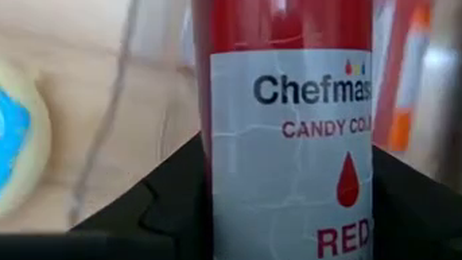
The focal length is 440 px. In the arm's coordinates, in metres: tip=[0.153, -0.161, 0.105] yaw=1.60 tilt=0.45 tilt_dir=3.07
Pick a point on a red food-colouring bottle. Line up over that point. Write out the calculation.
Red food-colouring bottle: pixel (279, 97)
Where the gripper would land: (279, 148)
Gap right in the picture ≈ -0.006 m
Gap up in the picture ≈ 0.011 m
Picture right, in the arm's axes = (cos(yaw), sin(yaw)) = (cos(1.60), sin(1.60)) = (-0.029, 1.000)
Picture up, in the arm's axes = (-sin(yaw), cos(yaw)) = (-1.000, -0.029)
Move = gap right × picture right + gap up × picture up = -0.006 × (-0.029, 1.000) + 0.011 × (-1.000, -0.029) = (-0.011, -0.006) m
Target = tip + move = (0.153, -0.161) + (-0.011, -0.006) = (0.142, -0.167) m
Distance to move = √((-0.011)² + (-0.006)²) = 0.013 m
Already lined up (within 0.02 m)? 0.013 < 0.02, so yes
